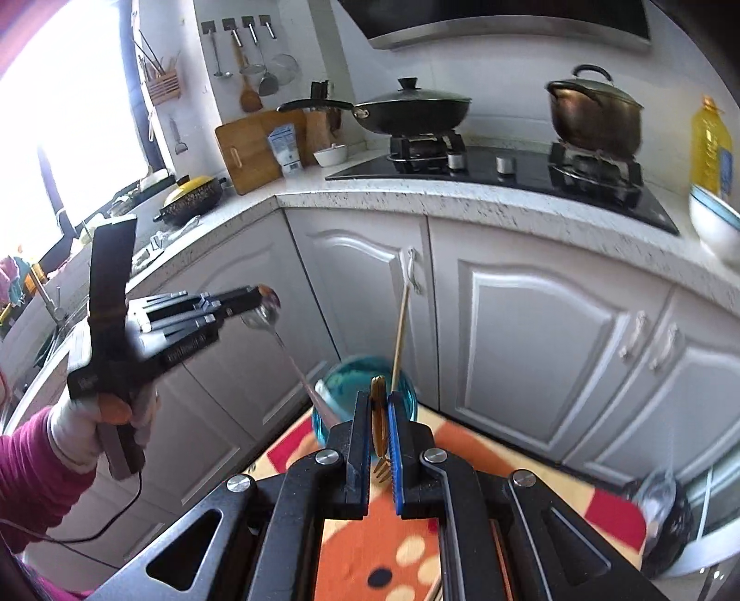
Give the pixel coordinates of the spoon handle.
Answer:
[301, 370]

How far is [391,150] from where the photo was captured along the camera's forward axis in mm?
721

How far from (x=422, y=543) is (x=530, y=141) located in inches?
39.97

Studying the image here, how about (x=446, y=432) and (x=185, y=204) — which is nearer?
(x=446, y=432)

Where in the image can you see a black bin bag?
[661,522]

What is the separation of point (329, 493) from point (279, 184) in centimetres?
89.9

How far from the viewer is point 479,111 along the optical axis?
675 mm

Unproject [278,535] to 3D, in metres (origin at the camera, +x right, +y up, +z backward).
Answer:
(-0.021, -0.047, -0.049)

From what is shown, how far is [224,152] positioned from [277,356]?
2.362ft

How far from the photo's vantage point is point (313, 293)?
36.48 inches

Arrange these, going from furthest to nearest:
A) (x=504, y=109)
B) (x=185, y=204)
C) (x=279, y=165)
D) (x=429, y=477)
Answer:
(x=279, y=165)
(x=185, y=204)
(x=504, y=109)
(x=429, y=477)

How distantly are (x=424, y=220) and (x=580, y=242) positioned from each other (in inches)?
10.74

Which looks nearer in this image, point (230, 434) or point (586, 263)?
point (586, 263)

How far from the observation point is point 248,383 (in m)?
0.83

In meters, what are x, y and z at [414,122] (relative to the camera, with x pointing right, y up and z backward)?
(0.097, 0.477, -0.529)

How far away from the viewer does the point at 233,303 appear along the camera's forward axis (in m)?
0.22

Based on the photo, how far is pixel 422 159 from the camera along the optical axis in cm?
60.0

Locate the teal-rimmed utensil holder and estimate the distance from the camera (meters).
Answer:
(342, 383), 0.342 meters

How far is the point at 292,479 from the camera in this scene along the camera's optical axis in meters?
0.07

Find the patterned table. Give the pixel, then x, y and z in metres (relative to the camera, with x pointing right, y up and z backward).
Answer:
(416, 531), at (0.055, -0.255, -0.289)

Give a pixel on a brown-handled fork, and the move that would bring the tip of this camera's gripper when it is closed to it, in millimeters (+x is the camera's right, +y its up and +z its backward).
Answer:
[379, 430], offset (2, -7, 13)

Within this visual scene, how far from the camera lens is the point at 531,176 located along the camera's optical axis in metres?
0.41
